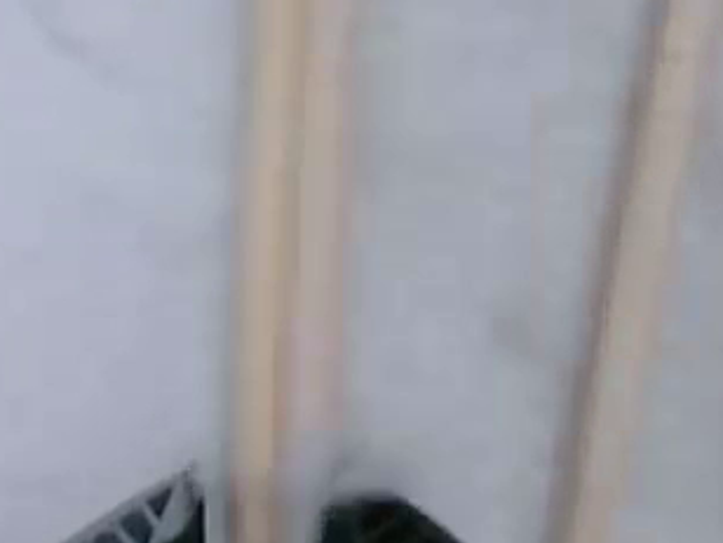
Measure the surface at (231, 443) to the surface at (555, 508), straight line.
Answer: Roughly 4.8 cm
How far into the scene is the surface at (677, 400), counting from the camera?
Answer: Roughly 14.9 cm
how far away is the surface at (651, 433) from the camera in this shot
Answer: Roughly 15.0 cm
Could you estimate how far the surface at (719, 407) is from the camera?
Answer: Roughly 14.9 cm
